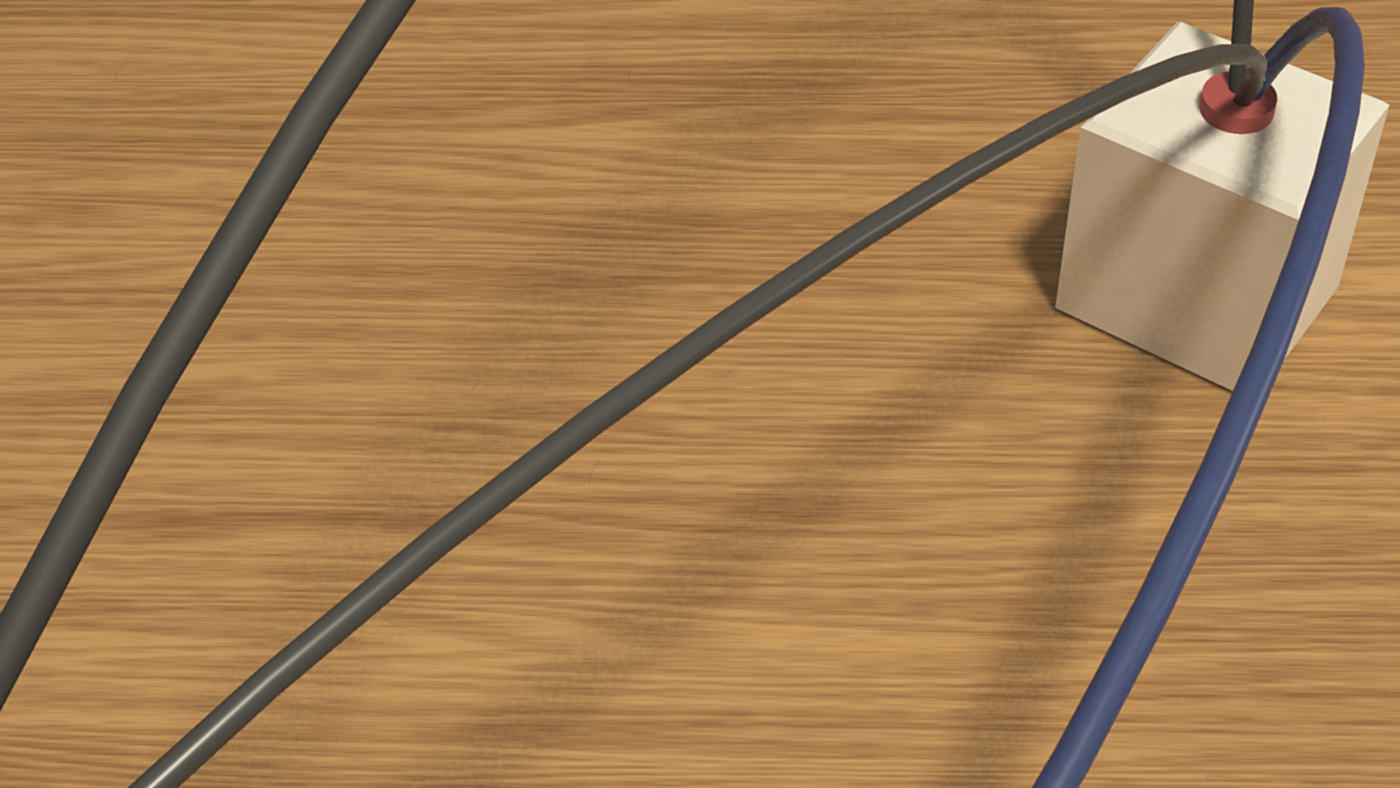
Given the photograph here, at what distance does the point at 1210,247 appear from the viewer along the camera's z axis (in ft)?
1.720

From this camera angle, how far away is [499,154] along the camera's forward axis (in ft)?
2.055

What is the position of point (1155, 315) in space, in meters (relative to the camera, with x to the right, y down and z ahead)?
(0.121, -0.021, 0.552)

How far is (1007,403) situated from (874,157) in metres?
0.103

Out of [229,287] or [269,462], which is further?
[269,462]

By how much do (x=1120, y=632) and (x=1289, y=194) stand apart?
0.210 meters

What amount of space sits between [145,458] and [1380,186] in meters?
0.357

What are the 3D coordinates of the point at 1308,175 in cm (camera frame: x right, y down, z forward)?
(14.8, -5.3, 50.8)

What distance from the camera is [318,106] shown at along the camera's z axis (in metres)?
0.240

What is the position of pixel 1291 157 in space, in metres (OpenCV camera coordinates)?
(0.145, -0.058, 0.513)

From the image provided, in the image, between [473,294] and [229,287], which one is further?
[473,294]

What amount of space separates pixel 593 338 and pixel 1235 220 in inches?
6.87

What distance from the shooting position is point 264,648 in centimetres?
50.8

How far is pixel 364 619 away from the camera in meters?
0.291

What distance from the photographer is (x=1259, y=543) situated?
521mm

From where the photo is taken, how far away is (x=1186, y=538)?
337 millimetres

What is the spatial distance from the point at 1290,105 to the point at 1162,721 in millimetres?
159

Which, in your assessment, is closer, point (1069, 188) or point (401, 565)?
point (401, 565)

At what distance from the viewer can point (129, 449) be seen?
22.8 centimetres

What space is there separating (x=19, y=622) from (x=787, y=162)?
420 mm

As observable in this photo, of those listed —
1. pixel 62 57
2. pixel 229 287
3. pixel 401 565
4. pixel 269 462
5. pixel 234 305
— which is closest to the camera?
pixel 229 287

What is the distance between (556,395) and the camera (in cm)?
56.1

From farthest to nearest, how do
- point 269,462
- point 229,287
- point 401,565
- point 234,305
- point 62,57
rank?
point 62,57 → point 234,305 → point 269,462 → point 401,565 → point 229,287
